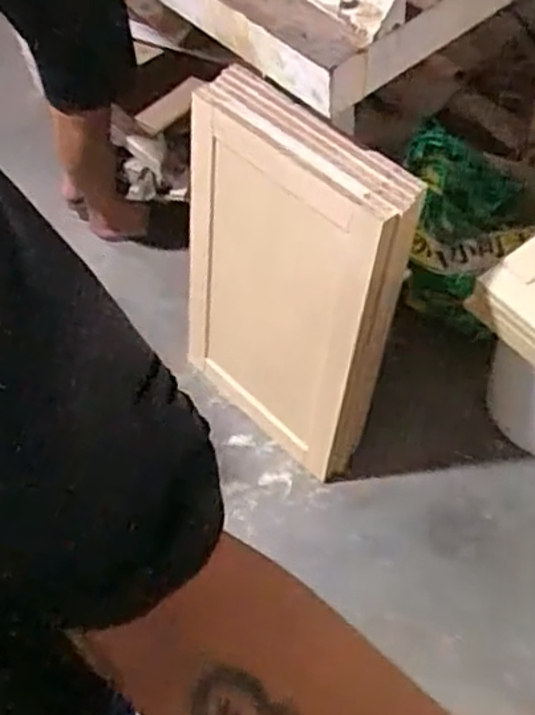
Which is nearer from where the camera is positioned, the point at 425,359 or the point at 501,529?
the point at 501,529

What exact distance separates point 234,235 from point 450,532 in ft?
2.224

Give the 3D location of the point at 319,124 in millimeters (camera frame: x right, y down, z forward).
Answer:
(73, -329, 1118)

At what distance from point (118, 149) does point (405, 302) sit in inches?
30.35

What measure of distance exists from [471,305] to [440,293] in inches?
10.34

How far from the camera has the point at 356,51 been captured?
1.026m

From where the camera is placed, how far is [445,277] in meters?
1.544

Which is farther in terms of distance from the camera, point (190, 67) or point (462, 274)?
point (190, 67)

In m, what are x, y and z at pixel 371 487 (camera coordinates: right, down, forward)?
(0.199, 0.245, 1.591)

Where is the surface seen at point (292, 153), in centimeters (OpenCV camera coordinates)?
(3.6, -29.2, 114.0)

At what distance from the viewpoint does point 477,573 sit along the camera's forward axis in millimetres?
1490

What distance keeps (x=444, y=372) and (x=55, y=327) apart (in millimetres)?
1394

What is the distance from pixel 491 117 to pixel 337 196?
820 millimetres

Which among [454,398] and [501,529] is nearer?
[501,529]

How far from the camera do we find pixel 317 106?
1.090 meters

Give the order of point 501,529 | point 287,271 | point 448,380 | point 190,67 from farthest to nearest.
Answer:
point 190,67 → point 448,380 → point 501,529 → point 287,271

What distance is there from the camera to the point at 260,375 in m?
1.509

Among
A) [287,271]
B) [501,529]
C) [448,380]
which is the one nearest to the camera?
[287,271]

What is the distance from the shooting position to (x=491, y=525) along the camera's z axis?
59.07 inches

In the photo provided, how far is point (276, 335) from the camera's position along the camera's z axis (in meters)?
1.422

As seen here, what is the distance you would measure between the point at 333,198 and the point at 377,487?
673mm

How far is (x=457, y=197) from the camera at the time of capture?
166.1cm

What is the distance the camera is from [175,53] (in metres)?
1.877
